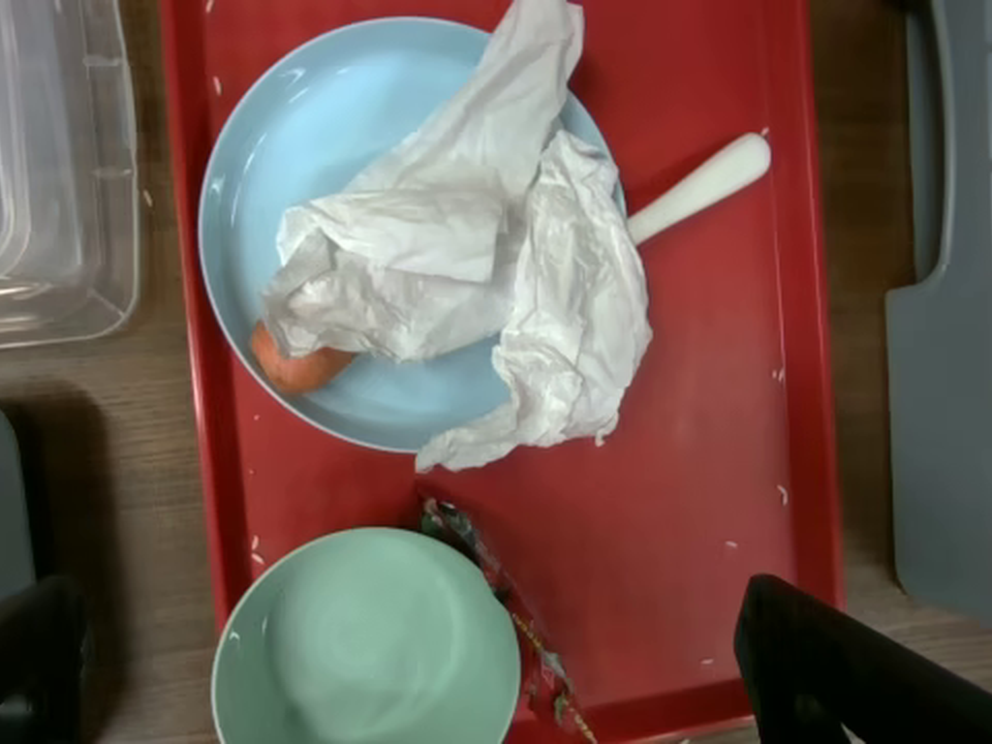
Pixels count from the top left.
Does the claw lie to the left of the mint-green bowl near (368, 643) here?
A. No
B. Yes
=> A. No
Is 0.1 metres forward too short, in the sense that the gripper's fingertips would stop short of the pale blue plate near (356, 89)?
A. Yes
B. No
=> A. Yes
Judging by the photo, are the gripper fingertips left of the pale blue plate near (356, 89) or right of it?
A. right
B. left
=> A. right
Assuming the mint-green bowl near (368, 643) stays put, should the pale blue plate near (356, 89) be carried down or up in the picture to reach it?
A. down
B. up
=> A. down
